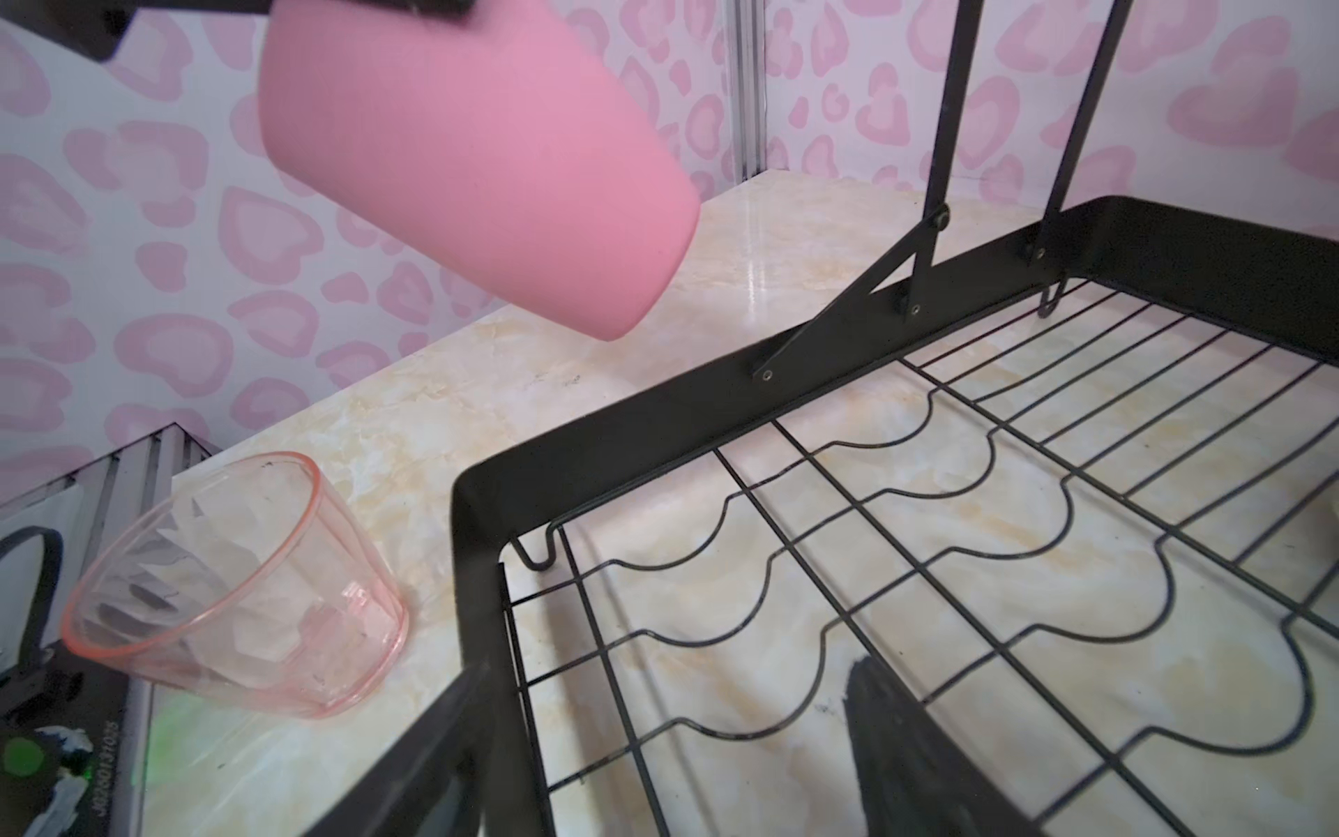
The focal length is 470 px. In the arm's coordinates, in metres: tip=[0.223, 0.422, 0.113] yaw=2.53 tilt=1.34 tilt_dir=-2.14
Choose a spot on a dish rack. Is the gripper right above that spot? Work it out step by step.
Dish rack: at (724, 391)
Where the gripper would land: (716, 823)
Gap right in the picture ≈ 0.024 m
Gap up in the picture ≈ 0.151 m
Picture right, in the arm's axes = (cos(yaw), sin(yaw)) = (cos(2.53), sin(2.53)) = (-0.819, 0.574)
Picture up, in the arm's axes = (-sin(yaw), cos(yaw)) = (-0.574, -0.819)
Move = gap right · picture right + gap up · picture up = 0.024 · (-0.819, 0.574) + 0.151 · (-0.574, -0.819) = (-0.106, -0.110) m
Goal = tip + move = (0.223, 0.422) + (-0.106, -0.110) = (0.117, 0.312) m
Length of the move = √((-0.106)² + (-0.110)²) = 0.153 m
Lined up (within 0.02 m)? 0.153 ≥ 0.02, so no
